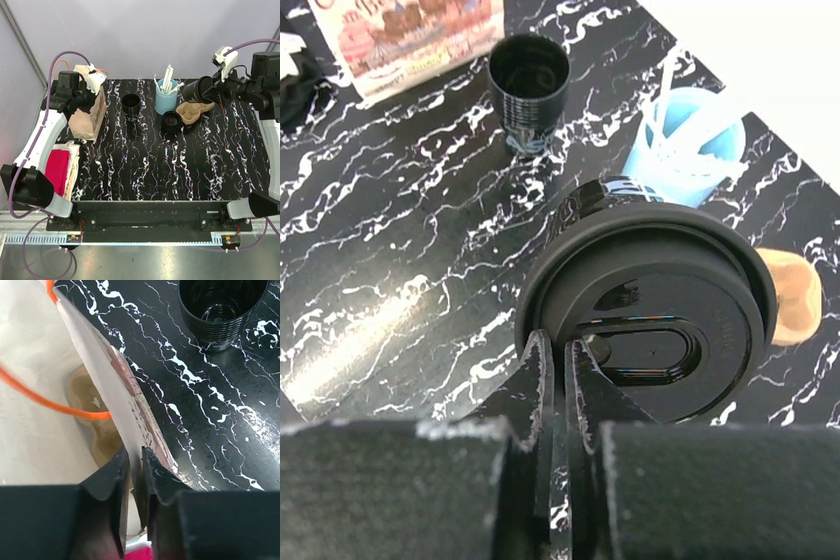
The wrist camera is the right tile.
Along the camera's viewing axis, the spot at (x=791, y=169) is 63.1 centimeters out.
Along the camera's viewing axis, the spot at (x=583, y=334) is 13.7 centimeters out.
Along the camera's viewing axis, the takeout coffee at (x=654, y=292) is 13.2 centimeters out.
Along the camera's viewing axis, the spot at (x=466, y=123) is 61.5 centimeters out.
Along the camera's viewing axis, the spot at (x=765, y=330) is 14.8 centimeters out.
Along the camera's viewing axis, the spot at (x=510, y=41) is 49.2 centimeters out.
